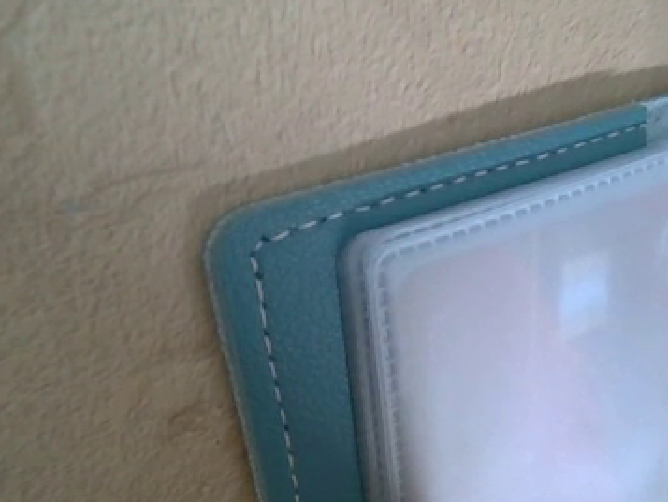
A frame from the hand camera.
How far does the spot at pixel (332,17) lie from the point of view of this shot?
7.0 cm
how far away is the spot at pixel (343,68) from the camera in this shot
7.2 cm
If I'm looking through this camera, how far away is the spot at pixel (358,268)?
7.5 cm
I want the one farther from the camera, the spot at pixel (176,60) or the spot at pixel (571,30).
The spot at pixel (571,30)
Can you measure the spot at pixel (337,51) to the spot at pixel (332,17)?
0.3 cm
